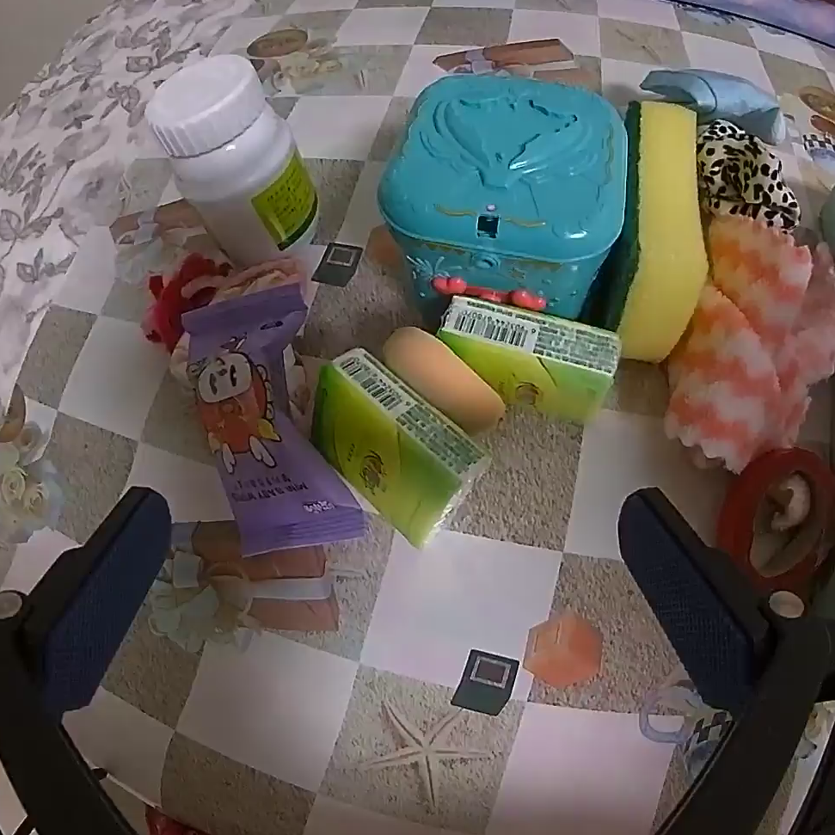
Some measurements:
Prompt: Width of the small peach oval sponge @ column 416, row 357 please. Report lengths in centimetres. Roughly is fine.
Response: ~2 cm

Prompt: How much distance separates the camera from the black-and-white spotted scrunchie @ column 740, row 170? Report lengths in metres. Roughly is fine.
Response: ~0.18 m

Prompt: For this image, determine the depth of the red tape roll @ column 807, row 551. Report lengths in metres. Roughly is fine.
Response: ~0.14 m

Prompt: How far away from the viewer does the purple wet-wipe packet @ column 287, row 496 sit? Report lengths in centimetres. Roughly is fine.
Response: ~18 cm

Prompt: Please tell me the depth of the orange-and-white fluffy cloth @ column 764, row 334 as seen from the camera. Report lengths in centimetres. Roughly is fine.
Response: ~15 cm

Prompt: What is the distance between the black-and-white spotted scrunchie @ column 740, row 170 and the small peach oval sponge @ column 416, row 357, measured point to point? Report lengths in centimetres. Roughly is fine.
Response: ~16 cm

